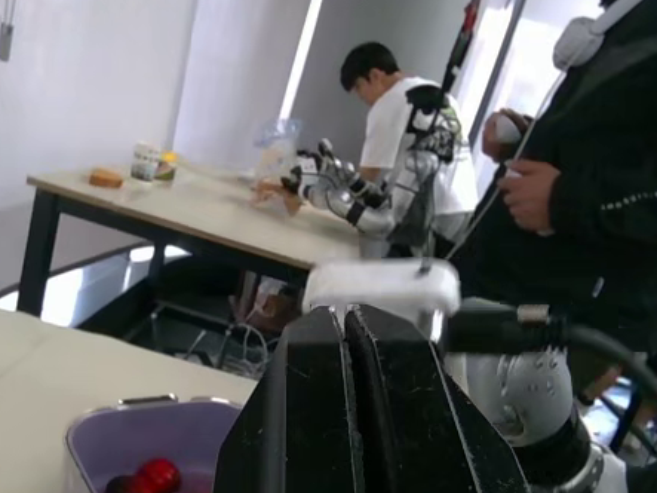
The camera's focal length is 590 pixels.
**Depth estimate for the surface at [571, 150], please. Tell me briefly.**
Measured from the camera, the surface at [571, 150] is 93.9 centimetres away.

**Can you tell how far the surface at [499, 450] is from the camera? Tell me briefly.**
From where the picture was taken, the surface at [499, 450] is about 6.5 centimetres away.

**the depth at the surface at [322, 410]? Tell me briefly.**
In this image, the depth of the surface at [322, 410] is roughly 6.5 centimetres.

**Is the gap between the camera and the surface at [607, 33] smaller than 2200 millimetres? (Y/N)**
Y

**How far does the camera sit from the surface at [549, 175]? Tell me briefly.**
In this image, the depth of the surface at [549, 175] is roughly 89.0 centimetres.

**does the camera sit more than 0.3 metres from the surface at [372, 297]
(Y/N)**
N

